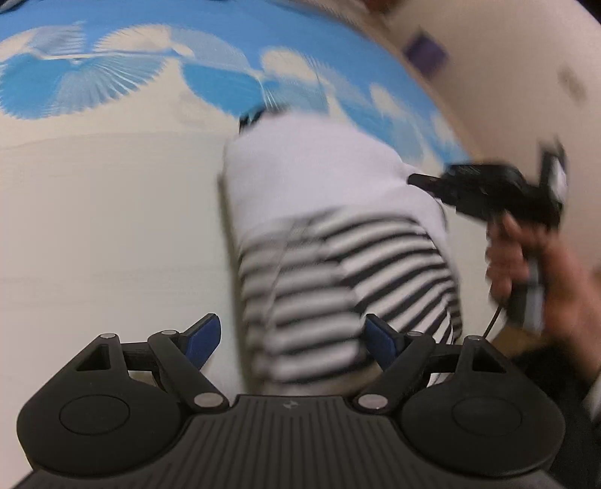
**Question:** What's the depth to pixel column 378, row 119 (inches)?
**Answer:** ~21.3in

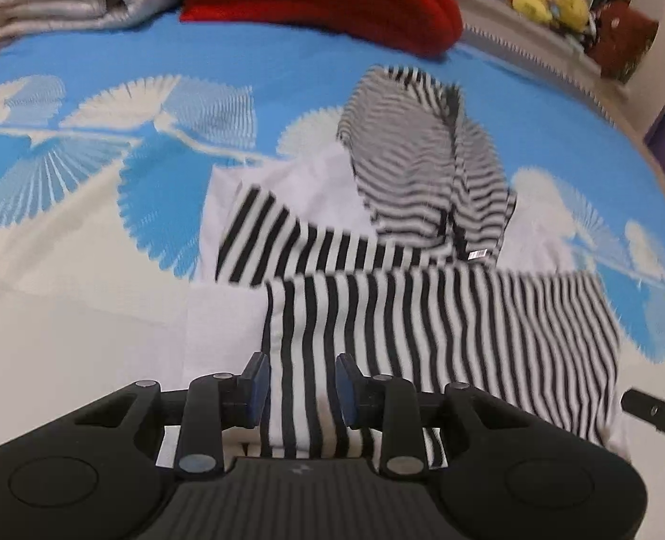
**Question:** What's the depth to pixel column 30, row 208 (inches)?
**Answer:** ~9.9in

